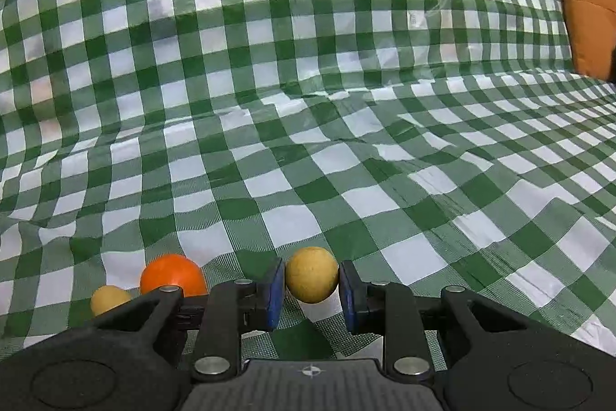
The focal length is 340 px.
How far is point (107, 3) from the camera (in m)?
0.323
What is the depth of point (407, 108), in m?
0.381
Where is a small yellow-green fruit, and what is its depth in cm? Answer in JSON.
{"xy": [107, 296], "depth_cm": 14.3}
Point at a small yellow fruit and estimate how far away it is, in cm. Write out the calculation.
Location: (311, 269)
Opposite edges: (311, 247), (311, 303)
Apparent size = 303 - 247 = 56 px
Actual size: about 2.3 cm
Depth = focal length * actual size / apparent size = 340 * 2.3 / 56 = 14.0 cm
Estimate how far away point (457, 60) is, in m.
0.507
